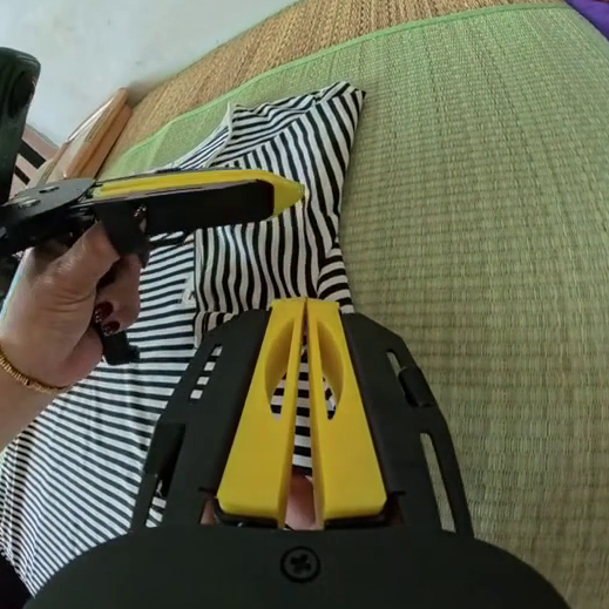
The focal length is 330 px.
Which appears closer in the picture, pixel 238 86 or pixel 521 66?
pixel 521 66

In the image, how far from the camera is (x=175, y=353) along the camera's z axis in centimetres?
27.6

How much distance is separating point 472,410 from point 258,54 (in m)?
0.608

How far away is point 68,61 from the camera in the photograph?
63.5 cm

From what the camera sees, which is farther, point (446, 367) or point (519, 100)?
point (519, 100)

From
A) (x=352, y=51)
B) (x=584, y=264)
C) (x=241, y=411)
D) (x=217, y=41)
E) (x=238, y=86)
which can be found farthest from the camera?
(x=217, y=41)

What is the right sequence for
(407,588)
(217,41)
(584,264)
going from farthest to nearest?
(217,41)
(584,264)
(407,588)

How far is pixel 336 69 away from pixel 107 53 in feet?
2.439

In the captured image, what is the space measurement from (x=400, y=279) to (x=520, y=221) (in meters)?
0.086

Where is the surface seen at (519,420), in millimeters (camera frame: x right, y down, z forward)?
(108, 58, 138)

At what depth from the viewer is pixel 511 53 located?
8.82 inches

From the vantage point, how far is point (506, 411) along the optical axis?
14.3 centimetres

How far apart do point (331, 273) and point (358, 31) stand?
1.255ft

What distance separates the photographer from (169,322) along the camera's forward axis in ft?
0.973

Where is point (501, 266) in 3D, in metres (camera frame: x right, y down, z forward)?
(0.115, -0.022, 0.172)

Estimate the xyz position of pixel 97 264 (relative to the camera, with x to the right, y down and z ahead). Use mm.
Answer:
(-99, -20, 139)

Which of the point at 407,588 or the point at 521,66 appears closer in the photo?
the point at 407,588

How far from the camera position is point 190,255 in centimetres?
31.7

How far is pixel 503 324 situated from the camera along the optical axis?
0.160 meters

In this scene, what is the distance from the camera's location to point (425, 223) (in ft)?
0.678

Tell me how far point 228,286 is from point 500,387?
213 millimetres

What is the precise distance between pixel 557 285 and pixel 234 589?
0.197 m

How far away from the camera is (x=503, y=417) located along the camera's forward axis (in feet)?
0.468
